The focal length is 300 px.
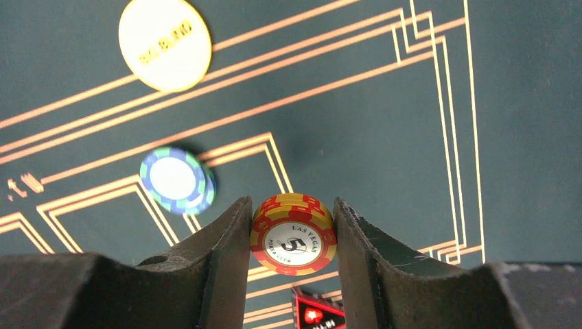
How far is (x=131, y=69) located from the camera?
16.4cm

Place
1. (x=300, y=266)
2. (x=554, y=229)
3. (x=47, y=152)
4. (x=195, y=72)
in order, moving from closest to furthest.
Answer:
(x=300, y=266) < (x=195, y=72) < (x=47, y=152) < (x=554, y=229)

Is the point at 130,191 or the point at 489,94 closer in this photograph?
the point at 489,94

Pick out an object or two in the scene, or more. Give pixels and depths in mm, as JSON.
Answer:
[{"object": "teal poker chip", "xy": [175, 179], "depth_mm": 182}, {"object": "yellow disc", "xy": [165, 44], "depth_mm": 156}]

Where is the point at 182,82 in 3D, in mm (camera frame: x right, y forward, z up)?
(-63, 165, 48)

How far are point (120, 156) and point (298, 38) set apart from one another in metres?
0.13

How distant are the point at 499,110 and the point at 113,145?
238 millimetres

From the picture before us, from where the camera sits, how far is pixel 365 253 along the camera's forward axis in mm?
83

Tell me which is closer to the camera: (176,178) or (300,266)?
(300,266)

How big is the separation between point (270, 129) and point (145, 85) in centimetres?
7.5

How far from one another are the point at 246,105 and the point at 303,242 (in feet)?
0.29

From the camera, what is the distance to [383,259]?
0.246 ft

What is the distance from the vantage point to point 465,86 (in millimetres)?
173

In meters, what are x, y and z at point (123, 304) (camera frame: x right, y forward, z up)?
(-0.025, 0.042, -0.020)

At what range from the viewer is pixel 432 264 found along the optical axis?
71mm

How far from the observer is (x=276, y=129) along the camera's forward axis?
0.594 ft

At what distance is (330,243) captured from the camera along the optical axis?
0.437 ft

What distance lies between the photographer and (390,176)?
0.20 meters
